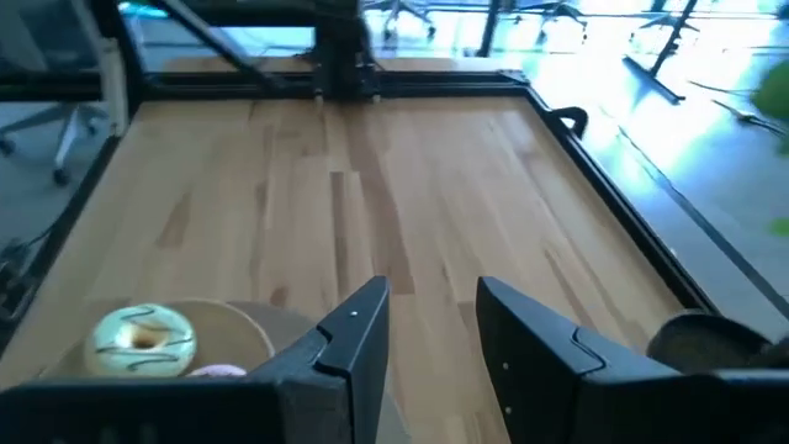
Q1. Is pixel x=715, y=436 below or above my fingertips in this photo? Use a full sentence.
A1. Pixel x=715, y=436 appears below the fingertips in the photo.

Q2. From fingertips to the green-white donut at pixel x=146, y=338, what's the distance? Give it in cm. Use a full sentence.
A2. Distance from the claw tips to the green-white donut at pixel x=146, y=338 is estimated at 34.3cm.

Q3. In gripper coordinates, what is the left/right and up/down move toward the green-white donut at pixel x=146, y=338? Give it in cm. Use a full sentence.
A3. To center the green-white donut at pixel x=146, y=338 on the tool axis, the gripper moves 23.5cm to the left and 15.9cm down.

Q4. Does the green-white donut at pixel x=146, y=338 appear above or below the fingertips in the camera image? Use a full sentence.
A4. In the camera image, the green-white donut at pixel x=146, y=338 is below the fingertips.

